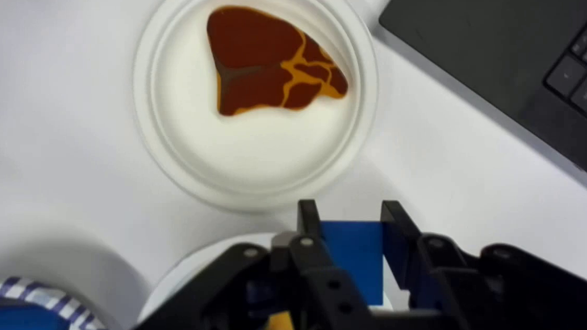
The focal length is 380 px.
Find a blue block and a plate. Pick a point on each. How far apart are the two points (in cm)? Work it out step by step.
Blue block: at (356, 263), depth ≈ 16.9 cm
Plate: at (254, 156), depth ≈ 26.3 cm
Difference across the image ≈ 7.4 cm
Depth difference = 26.3 − 16.9 = 9.4 cm
Straight-line distance = √(difference across the image² + depth difference²) = √(7.4² + 9.4²) = 12.0 cm
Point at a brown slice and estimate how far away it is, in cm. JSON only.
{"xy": [257, 52], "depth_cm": 24.6}
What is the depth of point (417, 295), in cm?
12.9
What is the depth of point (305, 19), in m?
0.247
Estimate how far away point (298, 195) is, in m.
0.265
